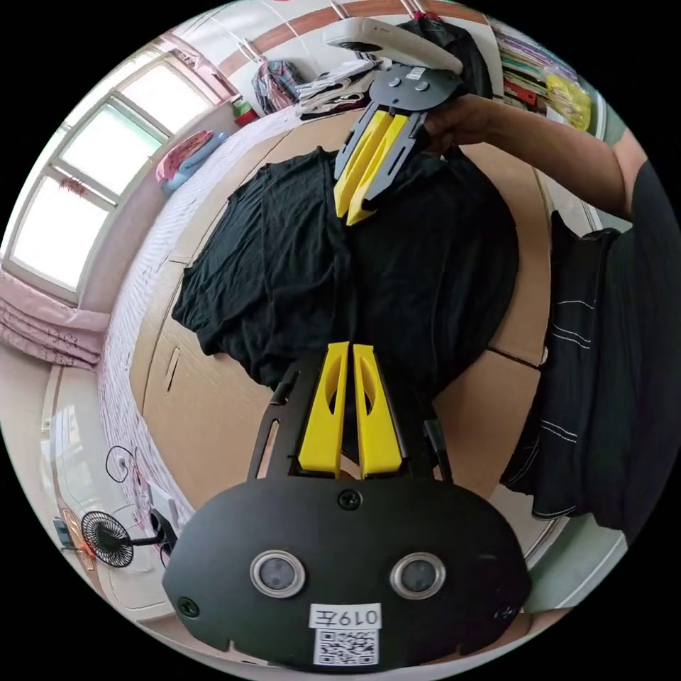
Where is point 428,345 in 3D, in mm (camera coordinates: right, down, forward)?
(89, 1, 196)

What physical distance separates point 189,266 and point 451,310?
0.65m

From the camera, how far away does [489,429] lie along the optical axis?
0.543 ft

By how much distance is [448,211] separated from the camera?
21.6 centimetres

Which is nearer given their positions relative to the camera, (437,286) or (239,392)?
(437,286)

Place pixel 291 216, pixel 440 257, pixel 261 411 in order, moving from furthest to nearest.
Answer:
pixel 291 216 → pixel 261 411 → pixel 440 257

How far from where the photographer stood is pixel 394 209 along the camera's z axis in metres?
0.24

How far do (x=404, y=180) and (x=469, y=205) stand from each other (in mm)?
106

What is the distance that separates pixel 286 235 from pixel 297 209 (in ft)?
0.20

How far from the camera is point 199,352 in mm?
338

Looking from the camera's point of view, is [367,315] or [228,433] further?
[228,433]

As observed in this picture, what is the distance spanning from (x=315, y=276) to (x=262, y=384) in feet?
0.52

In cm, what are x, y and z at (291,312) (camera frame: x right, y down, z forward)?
(-6.8, -4.2, 25.6)

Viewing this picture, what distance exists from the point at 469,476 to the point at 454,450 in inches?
1.45

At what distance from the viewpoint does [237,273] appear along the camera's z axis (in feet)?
1.07

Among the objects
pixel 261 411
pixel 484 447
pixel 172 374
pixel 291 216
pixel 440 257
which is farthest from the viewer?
pixel 172 374

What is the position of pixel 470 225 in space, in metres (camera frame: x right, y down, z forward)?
(0.166, -0.155, 0.201)

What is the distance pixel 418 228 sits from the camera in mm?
227

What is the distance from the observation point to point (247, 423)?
25.9 centimetres

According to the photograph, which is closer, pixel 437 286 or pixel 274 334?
pixel 437 286

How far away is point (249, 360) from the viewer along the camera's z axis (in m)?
0.26

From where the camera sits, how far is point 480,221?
0.20 m

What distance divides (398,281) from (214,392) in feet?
1.10
